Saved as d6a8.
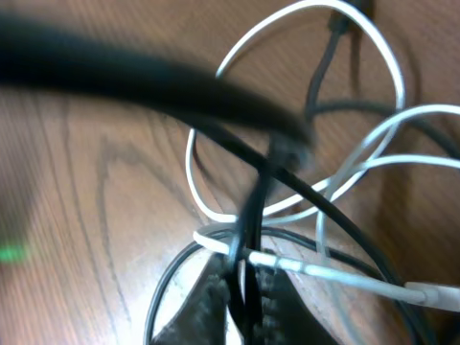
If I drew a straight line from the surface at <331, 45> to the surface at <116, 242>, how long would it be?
About 7.2 in.
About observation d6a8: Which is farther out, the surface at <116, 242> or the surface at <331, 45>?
My answer is the surface at <116, 242>.
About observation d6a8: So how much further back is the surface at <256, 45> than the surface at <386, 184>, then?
The surface at <256, 45> is 1.9 in farther back.
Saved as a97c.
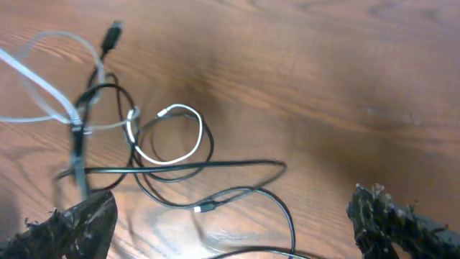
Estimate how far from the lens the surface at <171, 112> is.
I'd estimate 16.5 in.
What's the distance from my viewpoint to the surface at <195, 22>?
Approximately 19.4 in.
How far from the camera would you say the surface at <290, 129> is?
It's 14.9 in away.
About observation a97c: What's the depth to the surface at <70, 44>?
Estimated at 20.4 in.
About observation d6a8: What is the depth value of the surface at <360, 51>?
6.7 in.
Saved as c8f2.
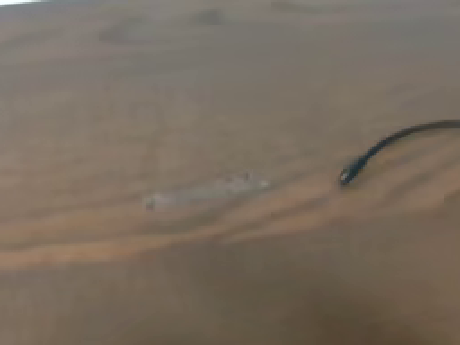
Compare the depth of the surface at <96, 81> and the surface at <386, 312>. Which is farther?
The surface at <96, 81> is deeper.
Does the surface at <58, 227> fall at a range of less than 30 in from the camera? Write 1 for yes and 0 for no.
1
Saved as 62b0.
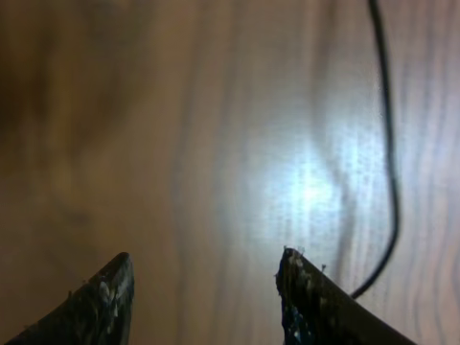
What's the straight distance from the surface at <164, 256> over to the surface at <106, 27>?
I'd say 5.4 in.
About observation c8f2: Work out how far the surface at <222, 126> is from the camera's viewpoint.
Roughly 16.9 in.
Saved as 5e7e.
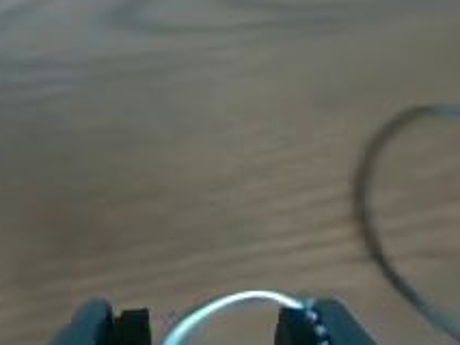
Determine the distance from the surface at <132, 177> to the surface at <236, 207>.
Looks like 2.8 in.
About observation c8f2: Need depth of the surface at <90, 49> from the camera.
The surface at <90, 49> sits about 20.2 in away.
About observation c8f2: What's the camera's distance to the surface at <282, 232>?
Depth: 13.9 in.
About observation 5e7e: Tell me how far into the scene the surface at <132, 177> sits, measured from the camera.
It's about 18.1 in away.
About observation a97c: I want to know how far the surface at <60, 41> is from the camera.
The surface at <60, 41> sits about 20.8 in away.
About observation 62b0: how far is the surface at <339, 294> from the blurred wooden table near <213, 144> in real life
Looks like 4.7 in.
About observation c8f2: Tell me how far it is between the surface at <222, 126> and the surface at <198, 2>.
Best guess: 7.7 in.
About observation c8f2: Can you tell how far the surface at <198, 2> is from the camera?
Around 22.4 in.
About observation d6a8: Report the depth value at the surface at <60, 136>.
10.0 in or so.
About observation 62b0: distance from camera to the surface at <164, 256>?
That's 7.7 in.
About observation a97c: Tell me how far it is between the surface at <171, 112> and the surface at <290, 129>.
Around 8.2 in.
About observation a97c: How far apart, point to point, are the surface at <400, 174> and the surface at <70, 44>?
They're about 26.8 in apart.
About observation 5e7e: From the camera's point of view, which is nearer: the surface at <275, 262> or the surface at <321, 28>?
It looks like the surface at <275, 262> is nearer.
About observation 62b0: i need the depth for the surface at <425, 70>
Looks like 7.6 in.
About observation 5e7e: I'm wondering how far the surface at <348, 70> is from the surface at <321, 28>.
approx 1.6 in
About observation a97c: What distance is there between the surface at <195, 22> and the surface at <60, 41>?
Approximately 12.4 in.
